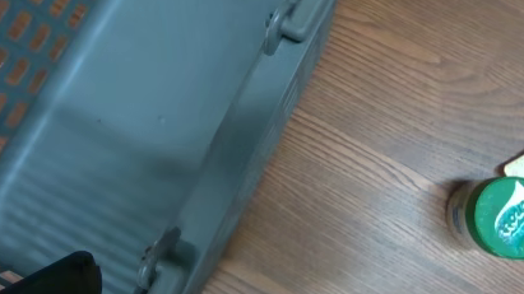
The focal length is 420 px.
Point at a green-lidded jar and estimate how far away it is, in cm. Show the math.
Position in the image: (502, 218)
Opposite edges: (502, 177), (502, 256)
Span in the image = 256 - 177 = 79 px
Physical span ≈ 6.1 cm
Depth = focal length · physical span / span in the image = 420 · 6.1 / 79 = 32.4 cm
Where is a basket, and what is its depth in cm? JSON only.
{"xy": [123, 15], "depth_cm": 44.3}
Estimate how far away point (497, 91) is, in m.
0.432
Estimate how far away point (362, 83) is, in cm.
43.6
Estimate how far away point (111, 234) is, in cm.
40.2
